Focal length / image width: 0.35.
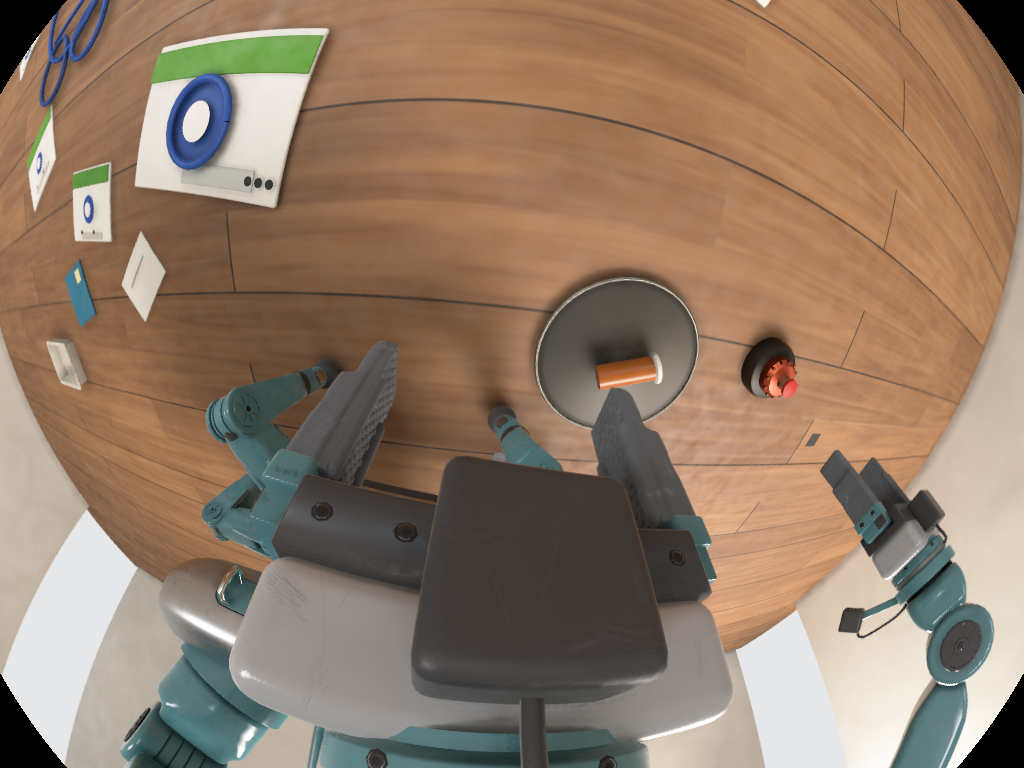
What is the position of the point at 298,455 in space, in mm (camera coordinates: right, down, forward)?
(-56, 19, 80)

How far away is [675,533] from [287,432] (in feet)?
2.42

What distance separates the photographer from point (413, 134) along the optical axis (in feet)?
1.19

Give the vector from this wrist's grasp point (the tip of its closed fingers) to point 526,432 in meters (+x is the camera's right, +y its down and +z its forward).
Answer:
(0.024, 0.060, 0.304)

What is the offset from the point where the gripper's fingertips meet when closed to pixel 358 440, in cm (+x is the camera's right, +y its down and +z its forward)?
(-4.6, 1.6, -4.9)

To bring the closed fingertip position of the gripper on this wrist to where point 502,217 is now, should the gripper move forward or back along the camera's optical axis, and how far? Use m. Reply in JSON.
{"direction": "forward", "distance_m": 0.267}

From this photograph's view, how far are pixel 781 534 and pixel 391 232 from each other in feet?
4.47

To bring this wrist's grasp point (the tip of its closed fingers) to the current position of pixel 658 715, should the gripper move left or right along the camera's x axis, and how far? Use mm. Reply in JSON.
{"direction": "right", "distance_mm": 30}

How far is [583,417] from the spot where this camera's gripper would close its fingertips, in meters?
0.44

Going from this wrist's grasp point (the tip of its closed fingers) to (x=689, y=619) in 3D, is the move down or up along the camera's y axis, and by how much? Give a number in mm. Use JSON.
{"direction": "down", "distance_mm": 45}

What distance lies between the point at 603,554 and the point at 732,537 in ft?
3.66

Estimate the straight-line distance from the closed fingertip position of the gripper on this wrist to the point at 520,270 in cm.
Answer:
34.4

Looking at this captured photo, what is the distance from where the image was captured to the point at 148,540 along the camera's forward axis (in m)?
1.10

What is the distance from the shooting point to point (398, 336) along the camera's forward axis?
51.4 centimetres

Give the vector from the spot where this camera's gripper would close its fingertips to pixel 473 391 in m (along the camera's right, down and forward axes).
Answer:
(-0.057, 0.009, 0.408)

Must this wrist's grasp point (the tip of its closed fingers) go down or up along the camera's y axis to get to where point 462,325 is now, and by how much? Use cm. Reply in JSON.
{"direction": "up", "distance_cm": 8.8}

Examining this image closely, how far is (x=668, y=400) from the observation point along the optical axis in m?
0.57

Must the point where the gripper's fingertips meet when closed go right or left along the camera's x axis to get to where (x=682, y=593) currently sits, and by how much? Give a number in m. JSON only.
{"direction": "right", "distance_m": 0.042}

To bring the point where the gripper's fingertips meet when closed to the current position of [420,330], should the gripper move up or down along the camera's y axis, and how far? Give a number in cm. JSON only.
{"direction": "up", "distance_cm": 8.2}

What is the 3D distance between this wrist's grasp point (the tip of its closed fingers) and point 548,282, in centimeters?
35.0
